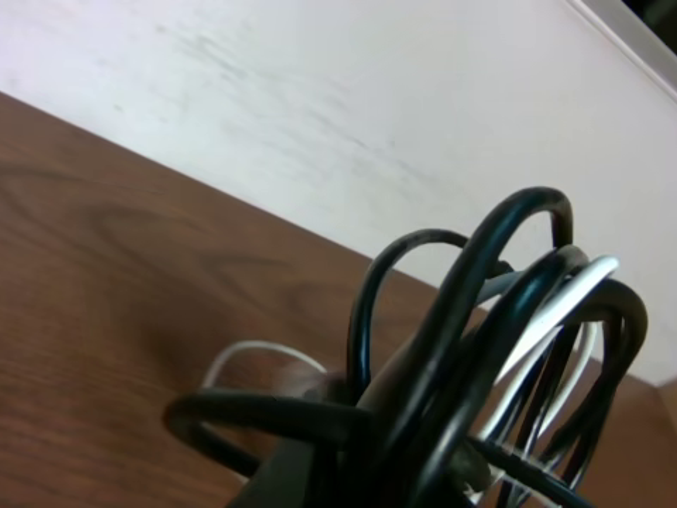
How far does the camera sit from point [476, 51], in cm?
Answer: 40.9
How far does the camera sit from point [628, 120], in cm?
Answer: 45.9
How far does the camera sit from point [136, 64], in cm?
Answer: 42.1
